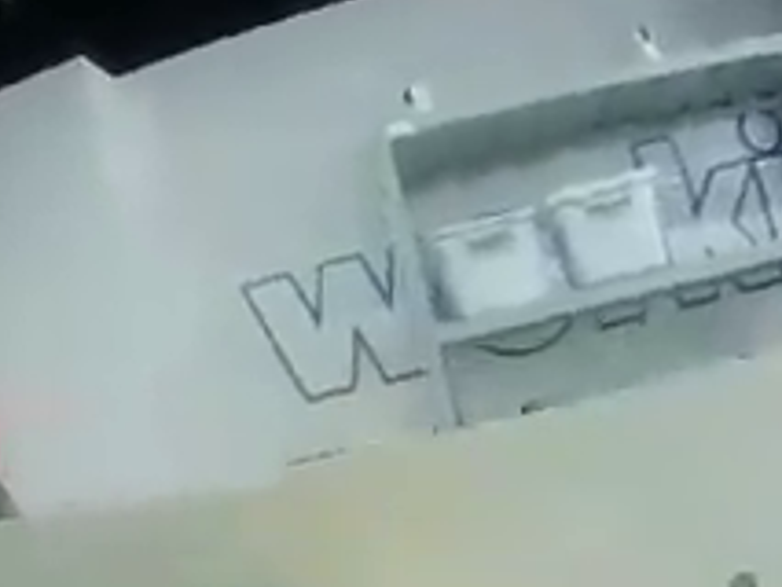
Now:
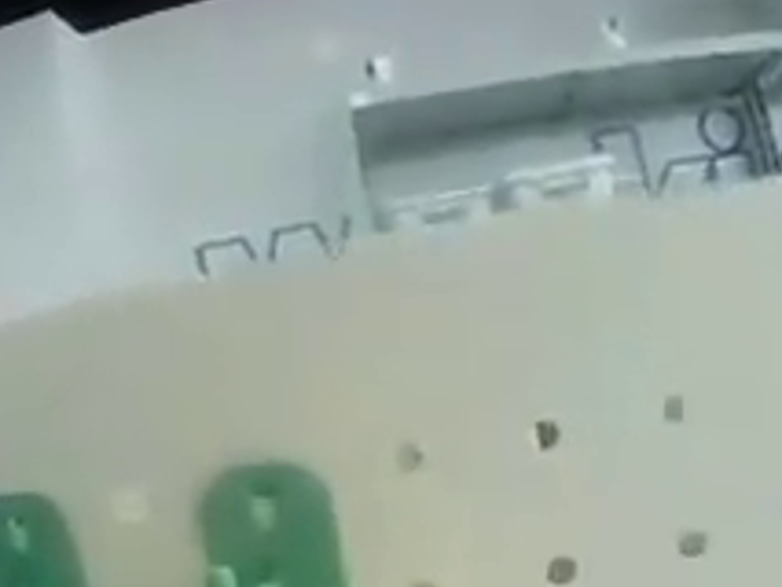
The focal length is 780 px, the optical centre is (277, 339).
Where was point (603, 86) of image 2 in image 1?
[640, 96]
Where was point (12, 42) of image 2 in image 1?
[46, 89]
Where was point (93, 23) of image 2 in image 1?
[126, 66]
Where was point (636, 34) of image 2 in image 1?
[669, 42]
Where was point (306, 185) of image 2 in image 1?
[350, 216]
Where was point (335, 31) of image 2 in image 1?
[370, 58]
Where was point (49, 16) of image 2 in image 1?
[81, 61]
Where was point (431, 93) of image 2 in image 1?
[470, 117]
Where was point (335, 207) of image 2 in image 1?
[380, 237]
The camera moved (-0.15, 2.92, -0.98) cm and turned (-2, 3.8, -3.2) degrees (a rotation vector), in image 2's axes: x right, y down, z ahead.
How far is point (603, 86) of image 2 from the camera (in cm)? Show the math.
Same point in image 1: (640, 96)
Lens distortion: too large to triangulate
Depth by eye ~ 211.2 cm
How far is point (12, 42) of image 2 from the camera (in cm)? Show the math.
Same point in image 1: (46, 89)
Lens distortion: too large to triangulate
Depth by eye ~ 272.0 cm
